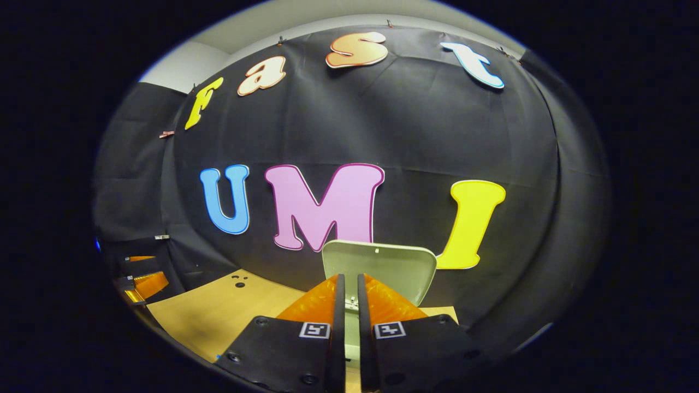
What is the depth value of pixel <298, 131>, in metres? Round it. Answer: 0.43 metres.
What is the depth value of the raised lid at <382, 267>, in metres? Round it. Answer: 0.26 metres.
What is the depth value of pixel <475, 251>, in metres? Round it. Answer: 0.40 metres.
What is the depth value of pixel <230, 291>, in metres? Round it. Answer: 0.55 metres.
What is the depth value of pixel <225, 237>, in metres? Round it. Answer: 0.62 metres.
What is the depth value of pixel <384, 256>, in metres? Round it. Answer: 0.25 metres.
